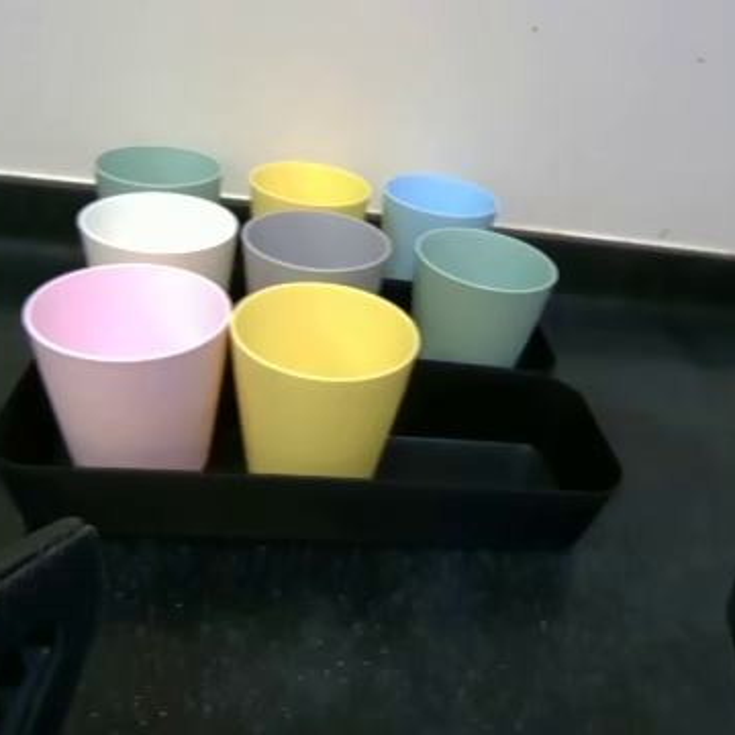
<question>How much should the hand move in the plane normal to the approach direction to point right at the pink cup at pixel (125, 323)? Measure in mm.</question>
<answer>Aligning the claw with the pink cup at pixel (125, 323) in the end effector's frame takes 121 mm to the left and 34 mm down.</answer>
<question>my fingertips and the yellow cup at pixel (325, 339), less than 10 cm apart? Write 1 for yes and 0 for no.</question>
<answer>0</answer>
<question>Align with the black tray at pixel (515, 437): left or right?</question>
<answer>Right, judging by the image.</answer>
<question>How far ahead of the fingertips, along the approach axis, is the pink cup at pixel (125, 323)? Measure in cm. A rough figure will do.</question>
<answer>That'd be 18 cm.</answer>
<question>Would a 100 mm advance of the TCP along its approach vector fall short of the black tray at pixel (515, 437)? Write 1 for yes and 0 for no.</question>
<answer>1</answer>
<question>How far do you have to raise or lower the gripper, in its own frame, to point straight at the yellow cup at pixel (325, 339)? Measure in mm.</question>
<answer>You'd move 46 mm down.</answer>
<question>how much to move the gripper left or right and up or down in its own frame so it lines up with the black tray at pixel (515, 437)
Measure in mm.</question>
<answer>It's 55 mm to the right and 112 mm down in the gripper's frame.</answer>
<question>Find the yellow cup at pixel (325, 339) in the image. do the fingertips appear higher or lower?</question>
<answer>The fingertips are lower in the image.</answer>
